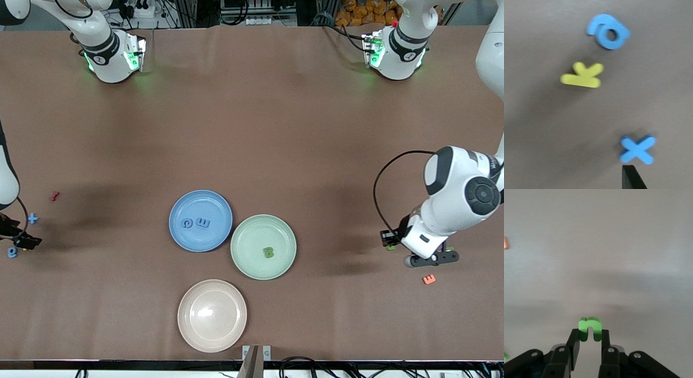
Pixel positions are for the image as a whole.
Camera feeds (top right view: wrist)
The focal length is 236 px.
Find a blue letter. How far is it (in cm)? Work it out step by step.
Position in the image: (608, 31)
Endpoints: (593, 18), (623, 44)
Size in pixels = √((623 − 593)² + (44 − 18)²) = 40 px
Actual size ≈ 3.4 cm
Distance = focal length × actual size ÷ size in pixels = 236 × 3.4 ÷ 40 = 20.1 cm
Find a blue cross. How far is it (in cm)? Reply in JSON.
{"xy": [637, 149], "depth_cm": 22.2}
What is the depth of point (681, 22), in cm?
20.6
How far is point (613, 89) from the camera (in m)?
0.217
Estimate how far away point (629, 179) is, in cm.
12.9
